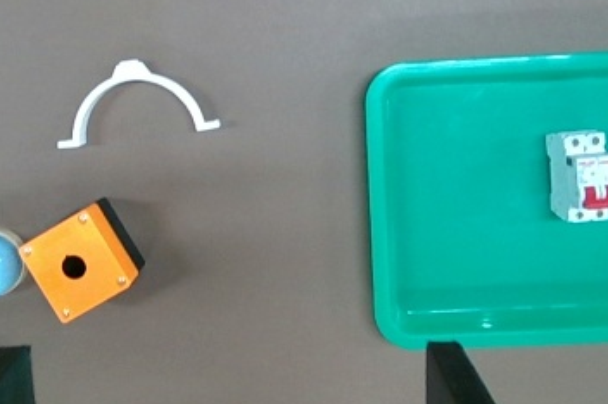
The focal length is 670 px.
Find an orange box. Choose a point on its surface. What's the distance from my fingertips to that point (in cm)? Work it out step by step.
Where the fingertips would meet: at (229, 356), depth: about 16.4 cm
Orange box: at (83, 261), depth: about 58.7 cm
Forward = object depth - fingertip depth = 58.7 - 16.4 = 42.3 cm
Right of the fingertips: about -15.6 cm
Down from the fingertips: about 7.1 cm
Total distance = sqrt(forward^2 + right^2 + down^2) = sqrt(42.3^2 + (-15.6)^2 + 7.1^2) = 45.6 cm
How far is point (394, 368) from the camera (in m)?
0.643
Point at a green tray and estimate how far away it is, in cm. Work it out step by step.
Position in the image: (479, 266)
Edge pixels: (551, 56), (564, 342)
Apparent size = sqrt((564 - 551)^2 + (342 - 56)^2) = 286 px
Physical size: about 26.3 cm
Distance from the camera = focal length * physical size / apparent size = 670 * 26.3 / 286 = 61.6 cm
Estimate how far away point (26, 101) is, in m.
0.635
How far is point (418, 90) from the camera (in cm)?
62.3
